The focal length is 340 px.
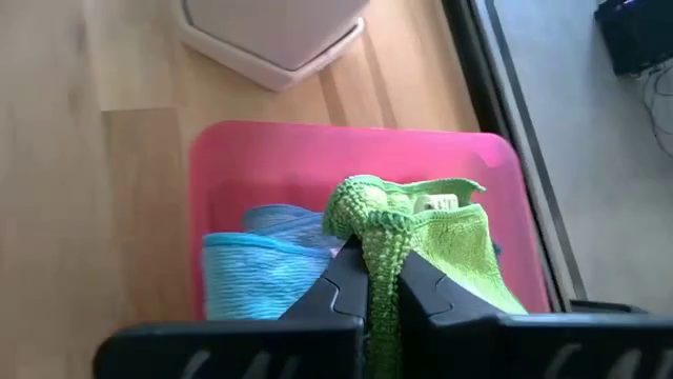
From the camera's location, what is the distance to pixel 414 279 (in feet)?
0.24

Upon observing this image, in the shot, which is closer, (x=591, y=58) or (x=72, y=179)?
(x=72, y=179)

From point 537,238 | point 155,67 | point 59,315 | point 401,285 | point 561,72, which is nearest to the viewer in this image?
point 401,285

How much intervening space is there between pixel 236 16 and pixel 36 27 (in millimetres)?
111

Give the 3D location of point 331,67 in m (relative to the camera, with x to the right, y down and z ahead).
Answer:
(-0.006, -0.092, 0.253)

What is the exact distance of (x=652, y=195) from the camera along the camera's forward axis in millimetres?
1928

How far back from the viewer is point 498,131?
0.28 metres

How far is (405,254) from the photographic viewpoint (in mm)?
85

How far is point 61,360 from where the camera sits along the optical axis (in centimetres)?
15.5

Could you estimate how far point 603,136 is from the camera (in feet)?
6.20

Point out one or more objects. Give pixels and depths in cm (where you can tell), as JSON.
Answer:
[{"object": "white pot", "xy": [276, 31], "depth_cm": 17.6}, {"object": "dark frame rail", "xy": [491, 74], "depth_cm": 29.4}, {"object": "light blue towel", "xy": [258, 267]}, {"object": "lime green towel", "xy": [427, 237]}, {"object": "wooden table", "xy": [95, 158], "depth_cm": 17.9}, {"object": "pink tray", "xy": [347, 158]}]

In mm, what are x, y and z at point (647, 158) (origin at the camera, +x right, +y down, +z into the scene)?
(1819, -193, 1997)

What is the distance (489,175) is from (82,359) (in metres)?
0.24

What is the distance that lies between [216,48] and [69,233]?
4.95 inches

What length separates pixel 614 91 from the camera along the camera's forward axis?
6.670 feet

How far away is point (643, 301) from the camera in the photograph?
1695 millimetres

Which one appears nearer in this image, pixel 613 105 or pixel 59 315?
pixel 59 315

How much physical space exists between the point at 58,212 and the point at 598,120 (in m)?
2.40
